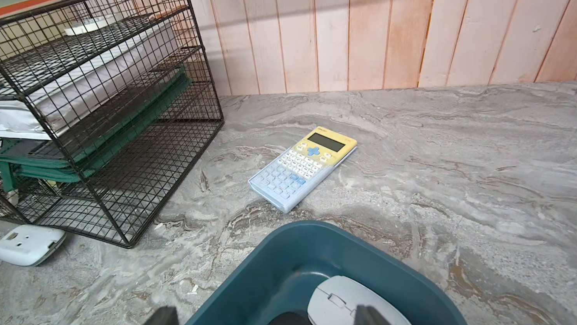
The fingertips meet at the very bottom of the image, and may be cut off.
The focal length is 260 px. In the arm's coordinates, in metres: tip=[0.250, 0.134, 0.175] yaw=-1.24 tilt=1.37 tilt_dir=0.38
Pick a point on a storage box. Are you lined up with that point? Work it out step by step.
Storage box: at (229, 304)
Where the gripper would land, going straight down: below the picture
Gap right in the picture: about -0.060 m
Gap up in the picture: about 0.065 m
Picture right, in the arm's axes = (cos(yaw), sin(yaw)) = (cos(-1.24), sin(-1.24)) = (0.325, -0.946)
Picture up, in the arm's axes = (-sin(yaw), cos(yaw)) = (0.946, 0.325)
Move = gap right * picture right + gap up * picture up = -0.060 * (0.325, -0.946) + 0.065 * (0.946, 0.325) = (0.042, 0.078) m
Target = tip + move = (0.250, 0.134) + (0.042, 0.078) = (0.292, 0.212) m
Length of the move = sqrt(0.042^2 + 0.078^2) = 0.089 m
Lined up (within 0.02 m)? 0.089 >= 0.02, so no
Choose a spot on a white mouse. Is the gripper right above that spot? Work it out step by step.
White mouse: at (345, 312)
Where the gripper would land, going straight down: below the picture
Gap right in the picture: about 0.038 m
Gap up in the picture: about 0.061 m
Picture right, in the arm's axes = (cos(yaw), sin(yaw)) = (cos(-1.24), sin(-1.24)) = (0.325, -0.946)
Picture up, in the arm's axes = (-sin(yaw), cos(yaw)) = (0.946, 0.325)
Move = gap right * picture right + gap up * picture up = 0.038 * (0.325, -0.946) + 0.061 * (0.946, 0.325) = (0.070, -0.016) m
Target = tip + move = (0.250, 0.134) + (0.070, -0.016) = (0.320, 0.118) m
Length of the move = sqrt(0.070^2 + (-0.016)^2) = 0.072 m
Lined up (within 0.02 m)? 0.072 >= 0.02, so no
